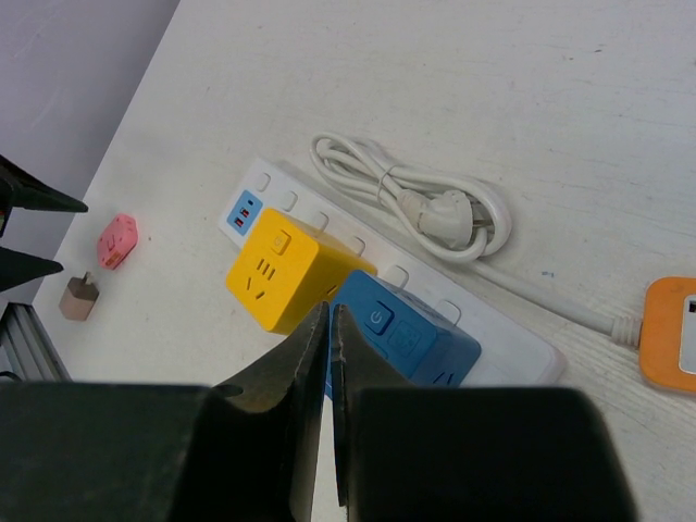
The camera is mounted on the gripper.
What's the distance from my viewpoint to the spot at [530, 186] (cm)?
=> 26.7 cm.
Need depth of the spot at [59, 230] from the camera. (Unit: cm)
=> 72.3 cm.
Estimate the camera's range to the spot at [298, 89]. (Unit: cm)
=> 43.0 cm.
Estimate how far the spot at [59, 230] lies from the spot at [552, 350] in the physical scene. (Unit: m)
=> 0.793 m.
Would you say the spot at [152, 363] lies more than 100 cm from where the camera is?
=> No.
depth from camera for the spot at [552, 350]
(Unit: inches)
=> 8.4 in.
